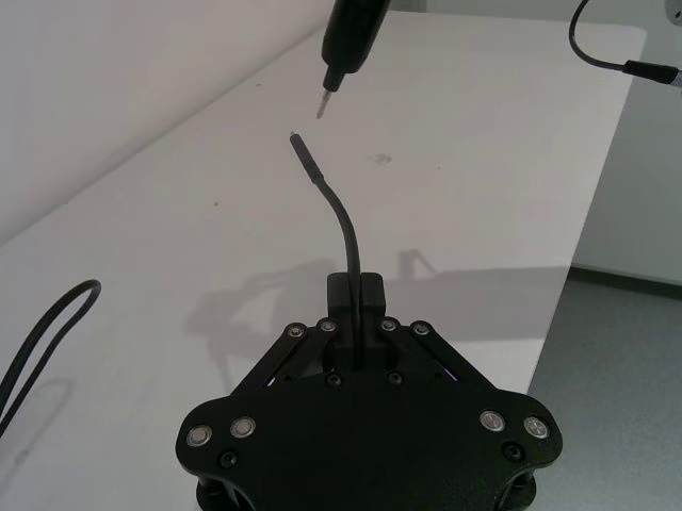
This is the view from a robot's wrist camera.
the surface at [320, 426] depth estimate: 10.6cm
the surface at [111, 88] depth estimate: 55.5cm
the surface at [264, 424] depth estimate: 10.7cm
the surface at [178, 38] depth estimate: 61.1cm
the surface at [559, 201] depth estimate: 37.3cm
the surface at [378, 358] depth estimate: 15.0cm
